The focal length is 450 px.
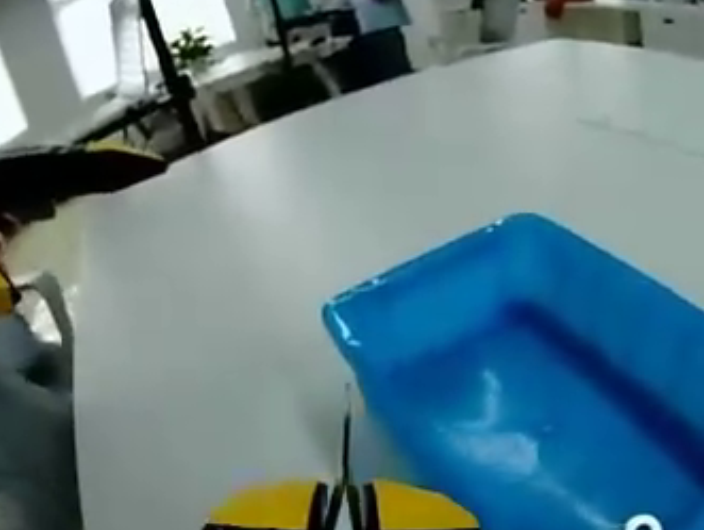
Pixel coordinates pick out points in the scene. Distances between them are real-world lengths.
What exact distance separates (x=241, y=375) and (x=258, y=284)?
9.1 cm

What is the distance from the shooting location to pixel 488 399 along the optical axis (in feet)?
0.625

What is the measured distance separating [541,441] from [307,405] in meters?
0.113

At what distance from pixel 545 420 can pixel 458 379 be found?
0.047 meters

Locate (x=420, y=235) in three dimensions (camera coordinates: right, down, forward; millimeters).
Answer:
(50, -22, 327)

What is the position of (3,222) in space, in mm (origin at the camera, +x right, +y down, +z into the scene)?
(-192, -23, 192)

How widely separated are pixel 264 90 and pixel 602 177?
7.750 feet

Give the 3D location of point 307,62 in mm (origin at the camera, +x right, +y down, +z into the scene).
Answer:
(-214, -987, 2031)

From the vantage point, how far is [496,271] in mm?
221

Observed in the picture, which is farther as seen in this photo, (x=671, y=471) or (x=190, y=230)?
(x=190, y=230)

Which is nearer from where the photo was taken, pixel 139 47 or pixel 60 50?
pixel 139 47

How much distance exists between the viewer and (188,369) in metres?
0.257

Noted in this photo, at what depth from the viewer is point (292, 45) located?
1993 mm

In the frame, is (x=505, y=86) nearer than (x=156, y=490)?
No

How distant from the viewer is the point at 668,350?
146mm

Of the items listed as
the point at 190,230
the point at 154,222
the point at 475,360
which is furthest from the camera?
the point at 154,222

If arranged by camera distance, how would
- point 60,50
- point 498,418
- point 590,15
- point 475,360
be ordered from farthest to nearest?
point 60,50
point 590,15
point 475,360
point 498,418

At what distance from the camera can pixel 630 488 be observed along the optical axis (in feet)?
0.439

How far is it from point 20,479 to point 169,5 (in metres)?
4.104

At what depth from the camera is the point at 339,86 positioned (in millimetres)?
2102

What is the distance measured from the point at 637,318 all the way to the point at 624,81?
1.969 ft

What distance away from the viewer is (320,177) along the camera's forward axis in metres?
0.466

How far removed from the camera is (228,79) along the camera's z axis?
181.5cm
